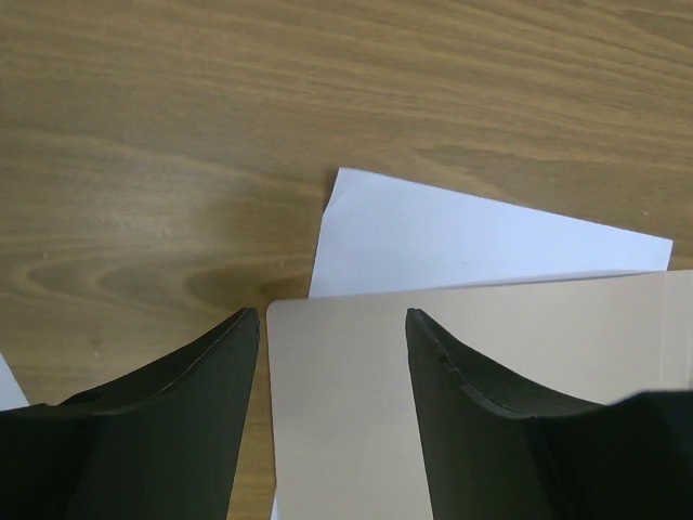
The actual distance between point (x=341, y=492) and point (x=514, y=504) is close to 18 cm.
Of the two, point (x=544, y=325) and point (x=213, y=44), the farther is point (x=544, y=325).
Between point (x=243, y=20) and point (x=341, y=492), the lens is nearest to point (x=243, y=20).
